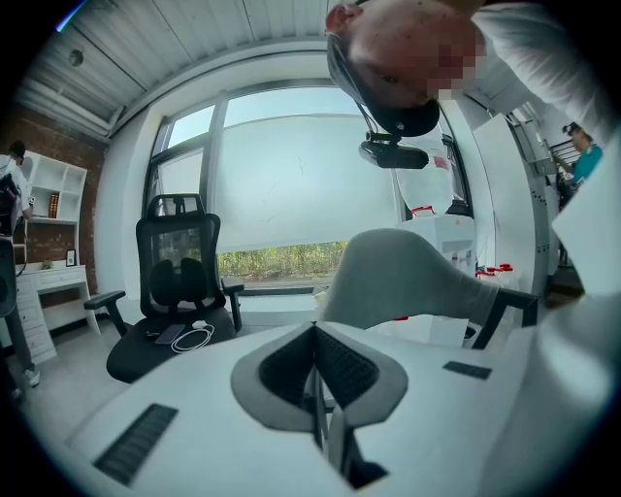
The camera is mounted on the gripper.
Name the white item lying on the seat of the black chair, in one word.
Cable

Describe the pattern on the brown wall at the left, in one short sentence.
The wall has a brick pattern.

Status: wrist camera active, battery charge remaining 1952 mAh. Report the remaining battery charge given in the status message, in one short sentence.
The remaining battery charge is 1952 mAh.

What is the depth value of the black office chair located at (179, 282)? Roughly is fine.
The depth is 25 inches.

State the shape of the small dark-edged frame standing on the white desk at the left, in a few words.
An upright rectangle

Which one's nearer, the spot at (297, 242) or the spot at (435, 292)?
The spot at (435, 292) is closer to the camera.

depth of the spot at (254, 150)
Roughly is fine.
The spot at (254, 150) sits about 44 inches away.

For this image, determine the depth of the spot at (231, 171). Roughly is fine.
Close to 44 inches.

